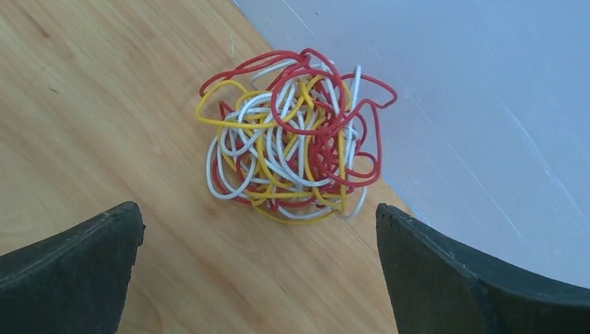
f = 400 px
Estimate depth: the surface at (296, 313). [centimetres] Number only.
19.5
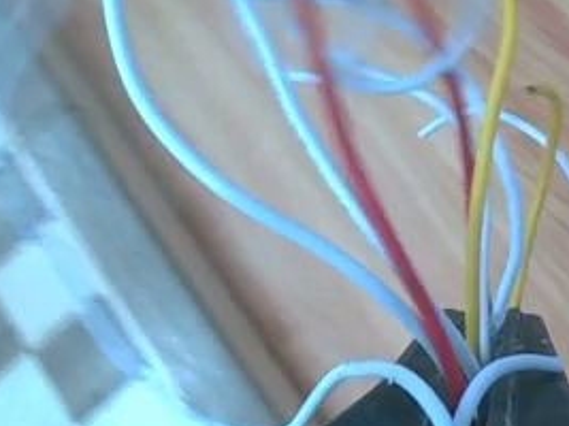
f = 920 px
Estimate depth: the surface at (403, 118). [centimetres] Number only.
29.9
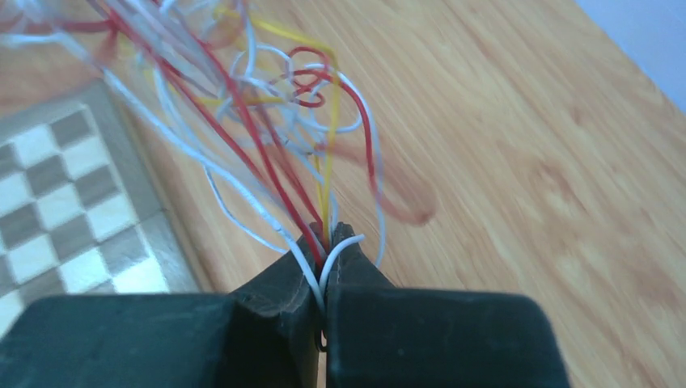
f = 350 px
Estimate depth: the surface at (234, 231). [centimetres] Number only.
29.3
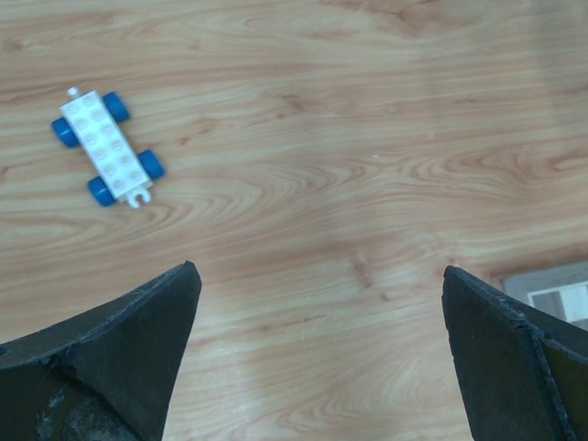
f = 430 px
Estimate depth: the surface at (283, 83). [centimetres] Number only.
43.5
